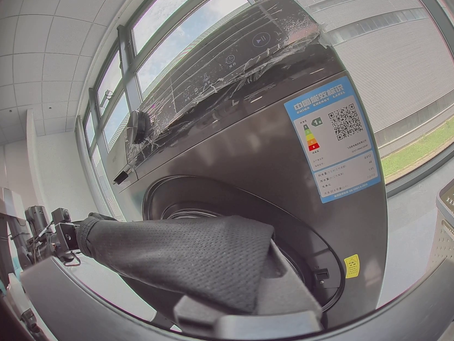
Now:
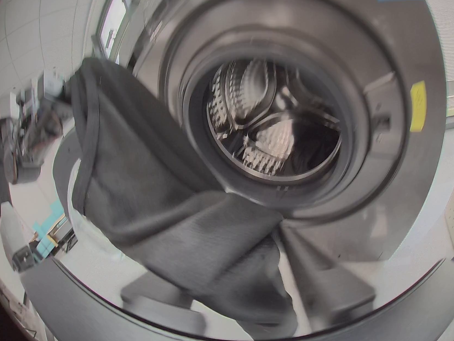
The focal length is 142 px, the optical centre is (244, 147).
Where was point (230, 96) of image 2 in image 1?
hidden
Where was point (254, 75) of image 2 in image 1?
hidden
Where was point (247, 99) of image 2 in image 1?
hidden
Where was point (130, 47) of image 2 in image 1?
[115, 164]
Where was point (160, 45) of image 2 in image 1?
[140, 183]
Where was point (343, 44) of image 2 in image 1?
[285, 232]
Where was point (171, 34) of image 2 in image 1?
[149, 182]
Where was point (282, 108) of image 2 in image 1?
hidden
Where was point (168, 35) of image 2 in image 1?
[146, 180]
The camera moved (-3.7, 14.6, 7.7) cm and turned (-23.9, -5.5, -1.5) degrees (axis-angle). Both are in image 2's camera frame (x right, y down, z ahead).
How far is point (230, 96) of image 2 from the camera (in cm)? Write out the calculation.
Match in image 1: hidden, so can't triangulate
Depth by eye ≈ 55.7 cm
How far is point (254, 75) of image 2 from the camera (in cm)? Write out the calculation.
Match in image 1: hidden, so can't triangulate
Depth by eye ≈ 47.0 cm
